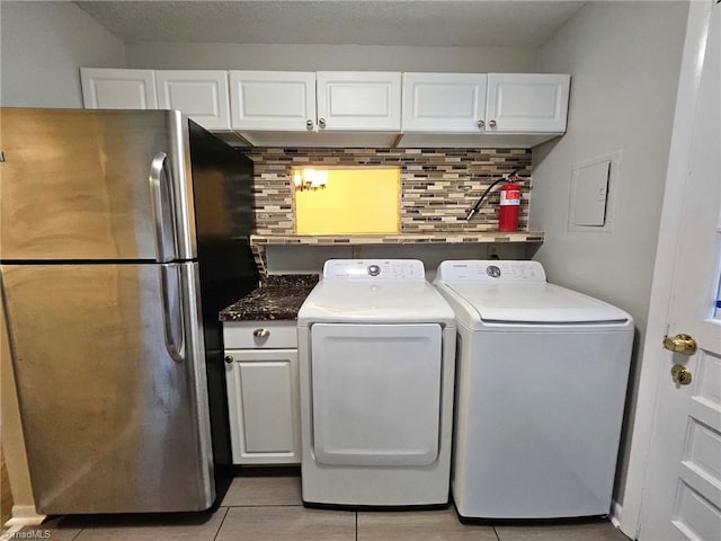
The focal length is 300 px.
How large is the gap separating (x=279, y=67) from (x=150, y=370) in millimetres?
1756

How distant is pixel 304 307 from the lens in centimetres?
130

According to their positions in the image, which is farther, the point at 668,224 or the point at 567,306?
the point at 567,306

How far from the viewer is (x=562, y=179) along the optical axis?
5.47 feet

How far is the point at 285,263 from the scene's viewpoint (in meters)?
2.01

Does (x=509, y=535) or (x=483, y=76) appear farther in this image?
(x=483, y=76)

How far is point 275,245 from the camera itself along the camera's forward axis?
6.49 ft

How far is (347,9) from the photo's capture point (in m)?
1.51

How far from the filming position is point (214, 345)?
1359 mm

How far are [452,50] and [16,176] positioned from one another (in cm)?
217

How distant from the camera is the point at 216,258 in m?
1.37

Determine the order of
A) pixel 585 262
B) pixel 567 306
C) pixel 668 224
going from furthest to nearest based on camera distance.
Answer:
1. pixel 585 262
2. pixel 567 306
3. pixel 668 224

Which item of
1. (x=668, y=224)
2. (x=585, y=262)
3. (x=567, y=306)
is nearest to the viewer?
(x=668, y=224)

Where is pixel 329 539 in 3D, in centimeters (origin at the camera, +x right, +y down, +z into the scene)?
(-13, 112, 127)

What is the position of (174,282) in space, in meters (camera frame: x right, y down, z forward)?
(-0.70, 0.04, 1.15)

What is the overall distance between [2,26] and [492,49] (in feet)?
7.68

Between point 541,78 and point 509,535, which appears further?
point 541,78

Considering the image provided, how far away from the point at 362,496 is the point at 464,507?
440 mm

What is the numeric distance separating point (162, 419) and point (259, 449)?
50 cm

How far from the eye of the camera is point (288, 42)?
5.84ft

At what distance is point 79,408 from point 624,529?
2.28 metres

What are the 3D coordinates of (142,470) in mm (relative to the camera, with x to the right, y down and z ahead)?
(-913, 838, 1274)

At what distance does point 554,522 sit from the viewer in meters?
1.33
